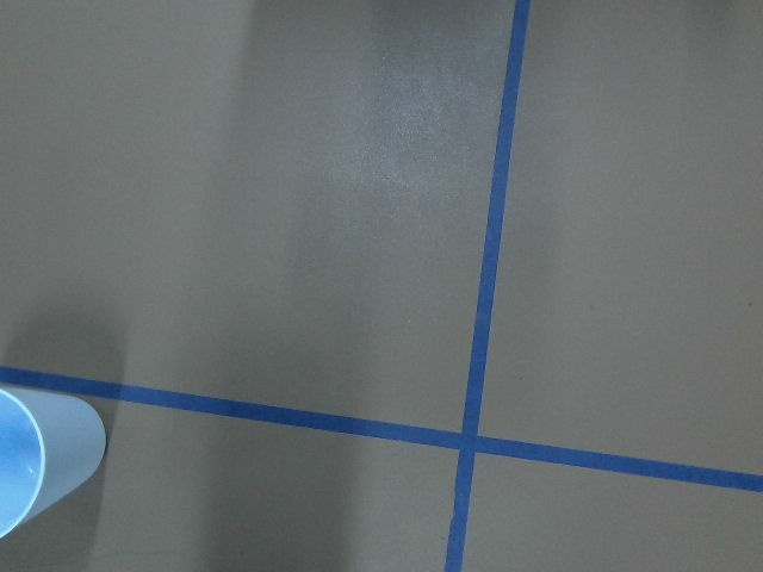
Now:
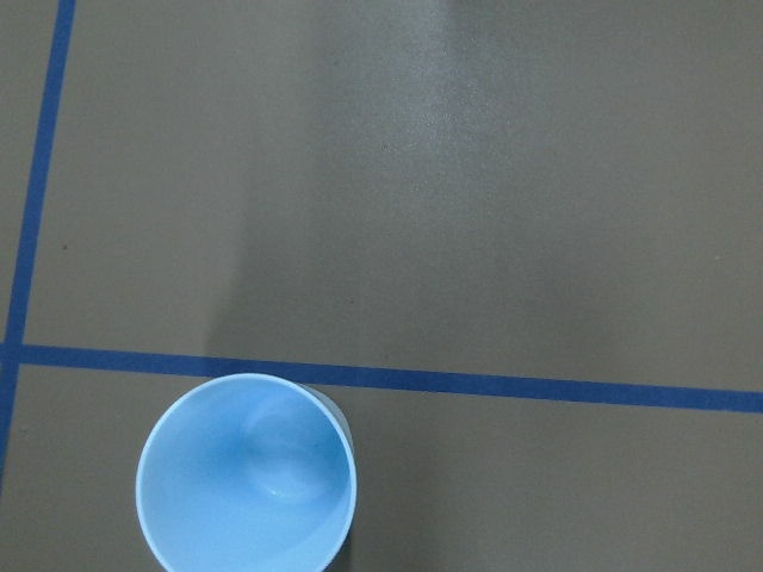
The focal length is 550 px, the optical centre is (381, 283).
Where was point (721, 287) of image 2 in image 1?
[408, 345]
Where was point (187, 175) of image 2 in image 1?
[7, 220]
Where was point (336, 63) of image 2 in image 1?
[137, 142]
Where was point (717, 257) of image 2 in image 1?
[408, 321]
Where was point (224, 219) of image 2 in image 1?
[31, 258]
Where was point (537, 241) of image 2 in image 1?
[273, 296]
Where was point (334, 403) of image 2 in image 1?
[95, 411]
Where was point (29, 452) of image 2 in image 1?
out of view
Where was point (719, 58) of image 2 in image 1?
[432, 167]
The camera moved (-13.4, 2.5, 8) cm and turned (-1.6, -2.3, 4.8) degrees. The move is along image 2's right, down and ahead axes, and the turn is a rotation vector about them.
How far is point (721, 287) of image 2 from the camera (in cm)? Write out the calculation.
Same point in image 1: (408, 345)
Lens distortion: small
Without the rotation = (408, 345) rotated by (1.6, 2.3, -4.8) degrees = (435, 326)
Shift in x = 435 - 721 = -286 px
Pixels from centre = 435 - 381 = 54 px
Depth = (focal length · move right - pixels from centre · move ahead) / shift = (550 · (-13.4) - 54 · 8) / (-286) = (-7370 - 432) / (-286) = -7802 / (-286) = 27.3 cm
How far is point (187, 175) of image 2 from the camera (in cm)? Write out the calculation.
Same point in image 1: (7, 220)
Lens distortion: small
Without the rotation = (7, 220) rotated by (1.6, 2.3, -4.8) degrees = (33, 236)
Shift in x = 33 - 187 = -154 px
Pixels from centre = 33 - 381 = -348 px
Depth = (focal length · move right - pixels from centre · move ahead) / shift = (550 · (-13.4) - (-348) · 8) / (-154) = (-7370 - (-2784)) / (-154) = -4586 / (-154) = 29.8 cm
